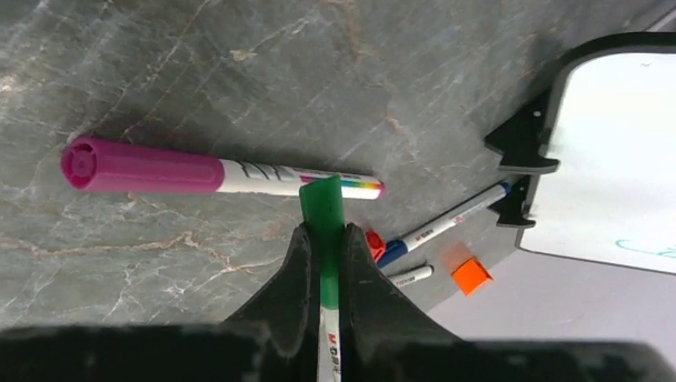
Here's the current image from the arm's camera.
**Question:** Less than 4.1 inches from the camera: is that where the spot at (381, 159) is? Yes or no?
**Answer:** no

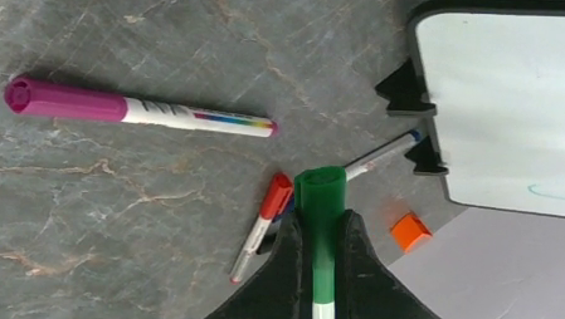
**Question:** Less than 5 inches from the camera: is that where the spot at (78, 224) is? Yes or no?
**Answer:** no

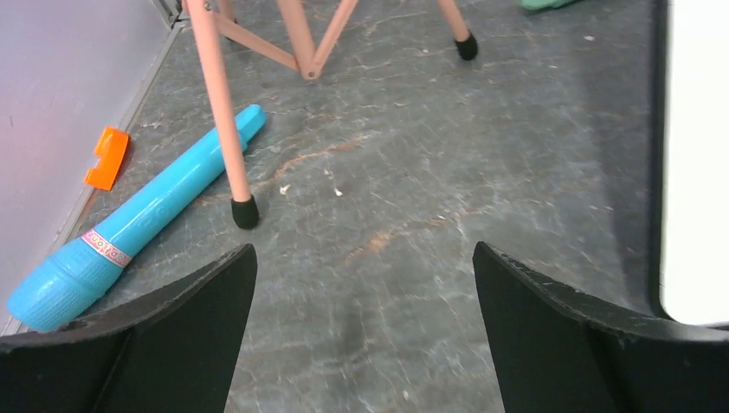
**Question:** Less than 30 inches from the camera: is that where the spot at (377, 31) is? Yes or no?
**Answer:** yes

